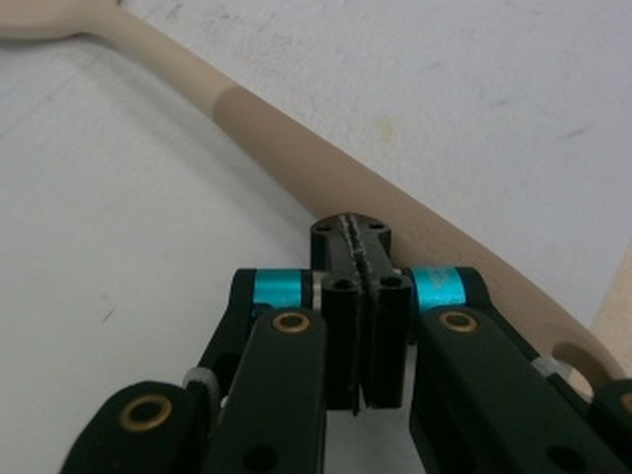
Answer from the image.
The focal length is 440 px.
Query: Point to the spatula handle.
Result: (348, 187)
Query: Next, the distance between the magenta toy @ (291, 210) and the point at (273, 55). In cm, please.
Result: This photo doesn't show any magenta toy.
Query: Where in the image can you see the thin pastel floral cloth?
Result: I don't see any thin pastel floral cloth in this image.
